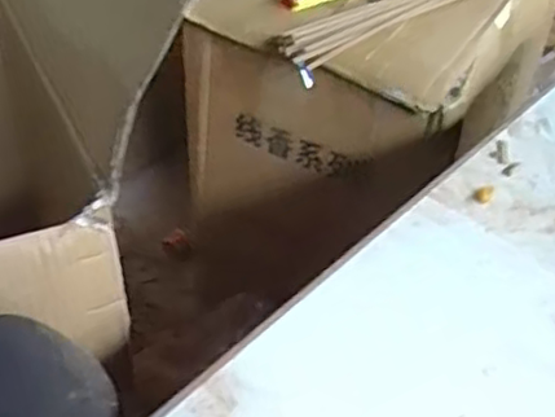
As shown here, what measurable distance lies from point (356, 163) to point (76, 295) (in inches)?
12.56

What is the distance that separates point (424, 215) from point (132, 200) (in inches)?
24.92

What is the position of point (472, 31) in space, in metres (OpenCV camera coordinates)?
(0.180, -0.161, 0.780)

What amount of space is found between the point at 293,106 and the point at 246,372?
0.386 m

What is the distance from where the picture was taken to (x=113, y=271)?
22.35 inches

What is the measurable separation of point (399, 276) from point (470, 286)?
45 millimetres

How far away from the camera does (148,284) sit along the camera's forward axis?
1.046 meters

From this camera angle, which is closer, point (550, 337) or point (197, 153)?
point (550, 337)

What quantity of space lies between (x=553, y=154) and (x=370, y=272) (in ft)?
0.647

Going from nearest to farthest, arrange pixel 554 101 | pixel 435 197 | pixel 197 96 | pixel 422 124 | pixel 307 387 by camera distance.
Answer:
pixel 307 387
pixel 435 197
pixel 554 101
pixel 422 124
pixel 197 96

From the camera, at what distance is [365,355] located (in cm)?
46.2

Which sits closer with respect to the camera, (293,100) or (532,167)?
(532,167)

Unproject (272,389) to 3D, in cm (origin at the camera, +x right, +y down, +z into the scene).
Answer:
(-0.3, 9.9, 44.5)

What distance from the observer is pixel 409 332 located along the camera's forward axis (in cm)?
47.6

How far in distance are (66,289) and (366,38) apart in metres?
0.354

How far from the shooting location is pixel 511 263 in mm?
531

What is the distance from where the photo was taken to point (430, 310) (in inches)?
19.30

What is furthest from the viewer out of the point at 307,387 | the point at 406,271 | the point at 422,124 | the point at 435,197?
the point at 422,124

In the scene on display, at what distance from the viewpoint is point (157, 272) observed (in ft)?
3.450

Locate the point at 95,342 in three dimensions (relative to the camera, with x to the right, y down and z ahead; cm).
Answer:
(-13.1, 9.6, 58.4)

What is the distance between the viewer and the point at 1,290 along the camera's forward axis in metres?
0.538

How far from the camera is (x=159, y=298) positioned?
1042mm

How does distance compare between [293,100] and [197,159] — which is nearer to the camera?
[293,100]
